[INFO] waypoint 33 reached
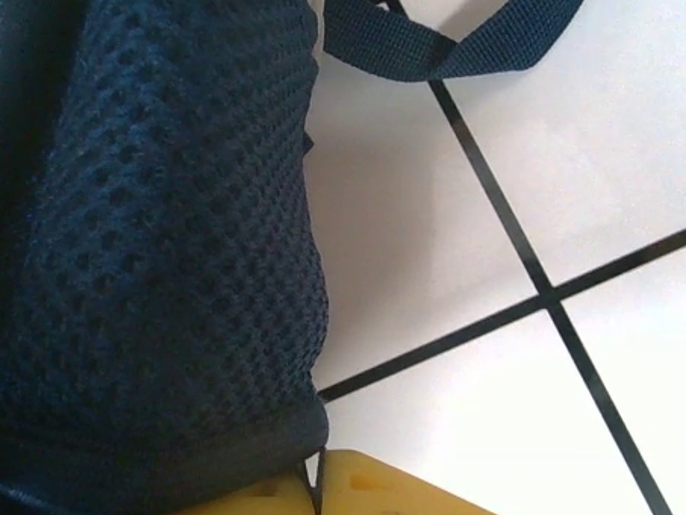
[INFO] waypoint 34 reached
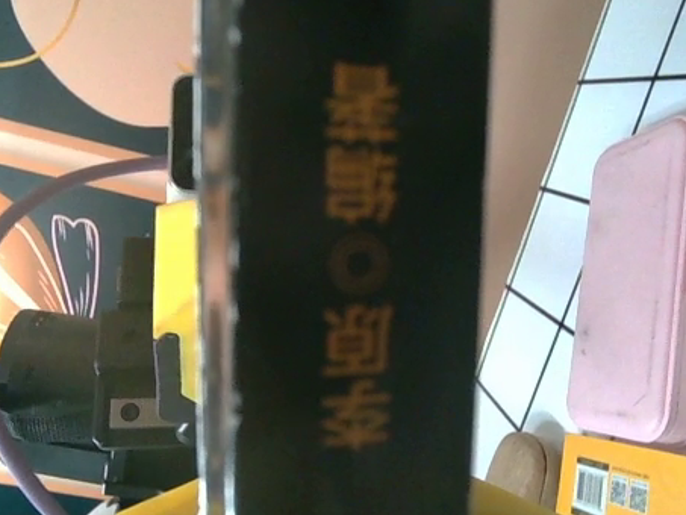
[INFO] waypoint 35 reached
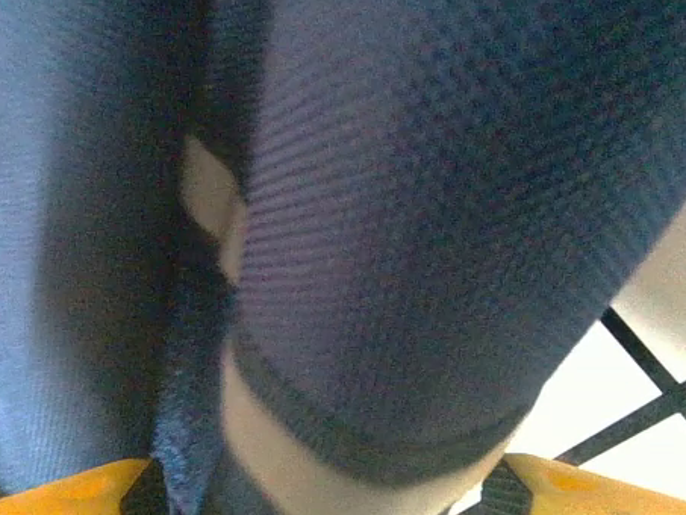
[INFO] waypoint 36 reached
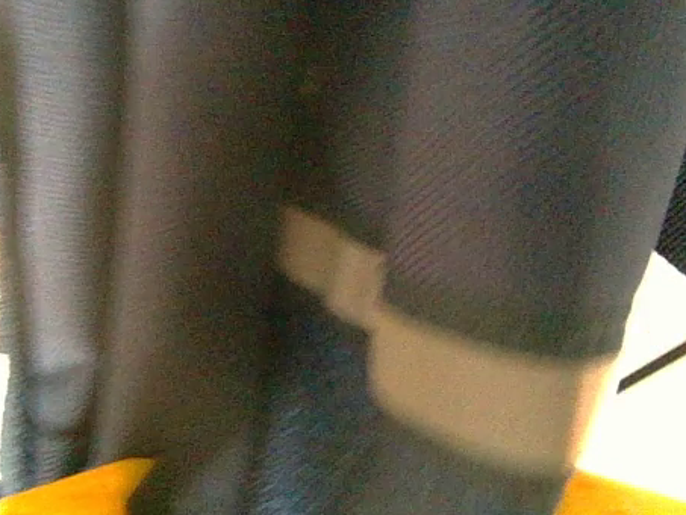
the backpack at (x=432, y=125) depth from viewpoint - 6.9 cm
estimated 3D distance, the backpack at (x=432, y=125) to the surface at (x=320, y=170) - 1.9 cm
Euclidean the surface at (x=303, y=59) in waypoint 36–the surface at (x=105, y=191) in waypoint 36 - 3.8 cm
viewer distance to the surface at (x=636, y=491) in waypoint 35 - 7.6 cm
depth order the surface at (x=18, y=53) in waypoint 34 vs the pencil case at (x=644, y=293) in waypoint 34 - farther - The surface at (x=18, y=53) in waypoint 34
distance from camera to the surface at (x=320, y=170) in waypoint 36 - 8.3 cm
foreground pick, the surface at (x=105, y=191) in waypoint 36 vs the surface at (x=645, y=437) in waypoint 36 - The surface at (x=105, y=191) in waypoint 36
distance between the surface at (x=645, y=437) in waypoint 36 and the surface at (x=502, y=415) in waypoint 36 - 9.3 cm
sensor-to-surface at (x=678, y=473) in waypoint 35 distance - 11.2 cm
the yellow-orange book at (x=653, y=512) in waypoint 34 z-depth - 34.3 cm
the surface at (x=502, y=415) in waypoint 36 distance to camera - 7.1 cm
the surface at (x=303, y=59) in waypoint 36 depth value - 8.3 cm
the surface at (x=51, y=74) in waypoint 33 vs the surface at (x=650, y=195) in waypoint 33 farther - The surface at (x=650, y=195) in waypoint 33
